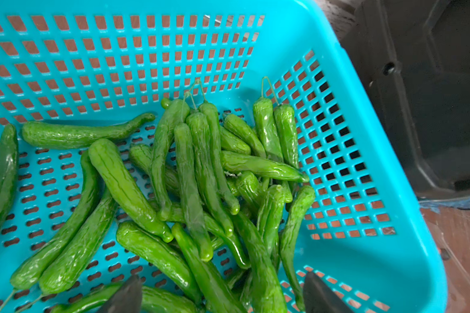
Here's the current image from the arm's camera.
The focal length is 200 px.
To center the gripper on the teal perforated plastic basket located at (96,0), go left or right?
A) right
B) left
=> B
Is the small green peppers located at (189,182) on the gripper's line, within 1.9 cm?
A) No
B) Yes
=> A
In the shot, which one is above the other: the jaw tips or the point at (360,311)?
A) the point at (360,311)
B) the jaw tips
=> B
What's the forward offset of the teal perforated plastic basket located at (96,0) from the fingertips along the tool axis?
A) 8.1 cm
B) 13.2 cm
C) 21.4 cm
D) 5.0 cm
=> A
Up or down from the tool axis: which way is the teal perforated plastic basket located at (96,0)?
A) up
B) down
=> A
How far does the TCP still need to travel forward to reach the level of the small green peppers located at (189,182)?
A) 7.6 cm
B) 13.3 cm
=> A
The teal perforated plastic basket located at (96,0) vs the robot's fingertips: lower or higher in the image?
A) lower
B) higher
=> B
